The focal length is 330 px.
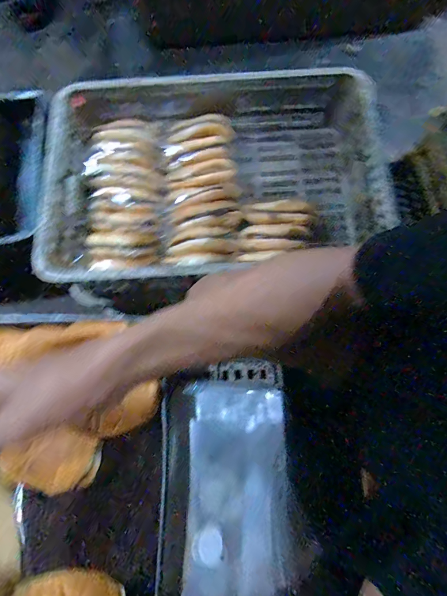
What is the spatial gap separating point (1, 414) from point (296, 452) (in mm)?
387

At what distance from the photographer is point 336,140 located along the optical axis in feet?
2.405

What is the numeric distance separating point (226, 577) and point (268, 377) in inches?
10.26

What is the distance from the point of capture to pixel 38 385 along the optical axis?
0.256m

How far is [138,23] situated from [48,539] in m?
1.319

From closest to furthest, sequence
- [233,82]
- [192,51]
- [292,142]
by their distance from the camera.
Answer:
[233,82] → [292,142] → [192,51]

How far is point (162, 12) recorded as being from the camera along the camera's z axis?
3.061 feet

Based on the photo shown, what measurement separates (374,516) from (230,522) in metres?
0.190

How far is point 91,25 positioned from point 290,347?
1254 millimetres

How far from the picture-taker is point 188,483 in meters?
0.472

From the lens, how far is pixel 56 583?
411mm

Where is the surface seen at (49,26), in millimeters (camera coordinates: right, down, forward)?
(-592, -923, 1106)

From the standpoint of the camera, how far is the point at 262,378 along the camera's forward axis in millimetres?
501

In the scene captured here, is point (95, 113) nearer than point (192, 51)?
Yes

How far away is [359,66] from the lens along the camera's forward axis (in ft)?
2.041

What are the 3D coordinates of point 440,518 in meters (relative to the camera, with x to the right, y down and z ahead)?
(0.256, 0.260, 0.384)

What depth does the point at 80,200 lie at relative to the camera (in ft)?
2.141

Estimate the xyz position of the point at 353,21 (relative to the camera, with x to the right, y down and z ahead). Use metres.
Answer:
(0.218, -0.462, 0.543)

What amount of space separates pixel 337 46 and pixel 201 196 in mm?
378

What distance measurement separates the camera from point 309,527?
0.433m

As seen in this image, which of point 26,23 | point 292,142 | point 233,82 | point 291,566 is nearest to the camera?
point 291,566

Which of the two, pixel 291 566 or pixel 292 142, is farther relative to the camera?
pixel 292 142

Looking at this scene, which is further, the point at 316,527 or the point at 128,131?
the point at 128,131
